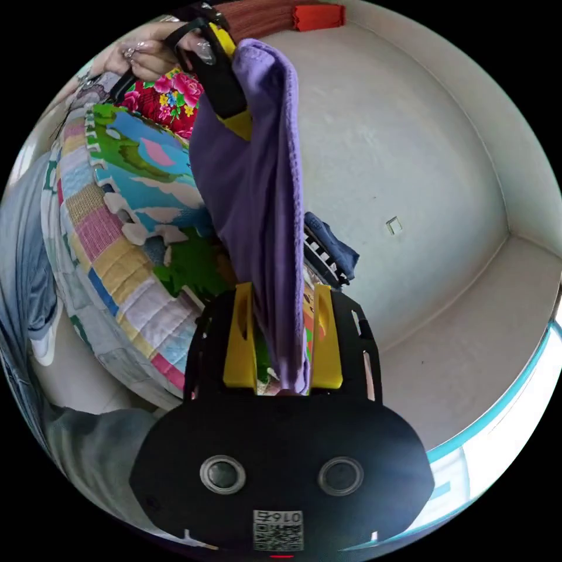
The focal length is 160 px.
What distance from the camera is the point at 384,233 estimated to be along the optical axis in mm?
1254

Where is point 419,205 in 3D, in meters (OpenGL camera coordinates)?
(1.255, 0.755, -1.083)

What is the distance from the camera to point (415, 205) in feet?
3.589

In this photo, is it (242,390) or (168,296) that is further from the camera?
(168,296)

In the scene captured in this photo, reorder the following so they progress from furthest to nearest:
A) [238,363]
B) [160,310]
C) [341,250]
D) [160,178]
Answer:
1. [341,250]
2. [160,178]
3. [160,310]
4. [238,363]

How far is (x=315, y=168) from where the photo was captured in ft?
3.675

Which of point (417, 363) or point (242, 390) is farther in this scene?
point (417, 363)

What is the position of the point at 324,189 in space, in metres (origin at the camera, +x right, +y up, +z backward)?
(0.346, 0.802, -1.185)

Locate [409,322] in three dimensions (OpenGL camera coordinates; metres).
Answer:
(1.499, -0.410, -1.579)

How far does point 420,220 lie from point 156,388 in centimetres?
194.3

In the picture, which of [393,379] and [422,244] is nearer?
[422,244]

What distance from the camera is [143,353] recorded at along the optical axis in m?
0.192

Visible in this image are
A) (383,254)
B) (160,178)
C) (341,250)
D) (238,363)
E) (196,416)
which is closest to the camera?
(196,416)

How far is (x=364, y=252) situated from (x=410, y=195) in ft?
2.306

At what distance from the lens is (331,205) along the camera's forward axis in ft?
4.036

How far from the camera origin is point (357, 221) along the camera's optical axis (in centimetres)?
125.3

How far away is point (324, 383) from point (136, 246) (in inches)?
12.08

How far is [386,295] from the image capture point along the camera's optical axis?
149.6 centimetres

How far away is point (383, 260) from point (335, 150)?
1049 millimetres

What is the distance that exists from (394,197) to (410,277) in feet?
2.587

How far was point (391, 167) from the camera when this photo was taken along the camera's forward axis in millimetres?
1002

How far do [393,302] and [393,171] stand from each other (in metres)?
1.276

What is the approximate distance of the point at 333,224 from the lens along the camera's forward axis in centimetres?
129.5
